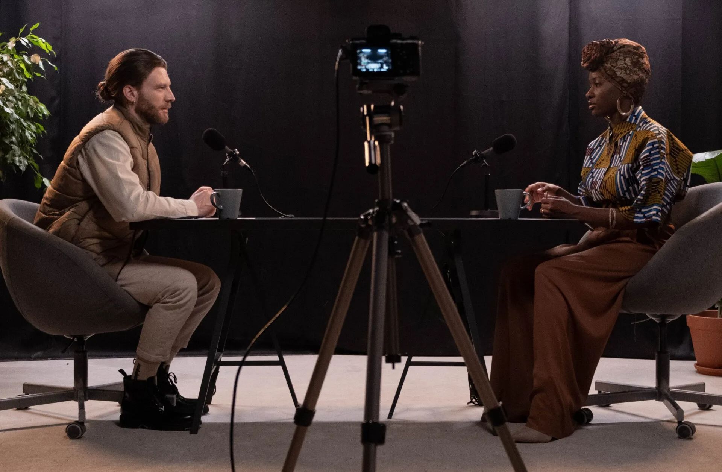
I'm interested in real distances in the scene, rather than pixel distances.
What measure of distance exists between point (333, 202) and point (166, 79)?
1.66m

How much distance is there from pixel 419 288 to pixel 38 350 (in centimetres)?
223

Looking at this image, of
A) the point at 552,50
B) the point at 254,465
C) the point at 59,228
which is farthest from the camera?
the point at 552,50

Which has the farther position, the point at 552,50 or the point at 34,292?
the point at 552,50

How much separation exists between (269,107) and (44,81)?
1289 mm

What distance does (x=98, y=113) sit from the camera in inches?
171

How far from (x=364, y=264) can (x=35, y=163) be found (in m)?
1.92

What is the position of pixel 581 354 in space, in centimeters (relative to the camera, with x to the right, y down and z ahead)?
(76, 41, 256)

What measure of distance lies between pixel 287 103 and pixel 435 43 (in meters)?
0.94

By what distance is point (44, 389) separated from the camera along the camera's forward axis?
2914mm

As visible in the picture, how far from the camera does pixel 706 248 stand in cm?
251

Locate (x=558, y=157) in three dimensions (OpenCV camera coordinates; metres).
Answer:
(1.15, -0.46, 4.33)

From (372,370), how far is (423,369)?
2599 millimetres

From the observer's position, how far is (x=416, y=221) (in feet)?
5.33

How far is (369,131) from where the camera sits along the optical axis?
1.60 metres

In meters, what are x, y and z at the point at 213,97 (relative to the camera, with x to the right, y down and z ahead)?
(-0.88, -0.82, 4.41)

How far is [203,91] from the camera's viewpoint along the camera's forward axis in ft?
14.5

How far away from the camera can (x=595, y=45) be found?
283 cm

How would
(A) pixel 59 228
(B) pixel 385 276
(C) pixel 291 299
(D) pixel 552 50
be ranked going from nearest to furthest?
(B) pixel 385 276, (C) pixel 291 299, (A) pixel 59 228, (D) pixel 552 50

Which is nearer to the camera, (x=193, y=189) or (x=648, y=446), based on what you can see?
(x=648, y=446)

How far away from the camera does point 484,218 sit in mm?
2619

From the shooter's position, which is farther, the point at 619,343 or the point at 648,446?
the point at 619,343

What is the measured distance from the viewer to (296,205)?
173 inches
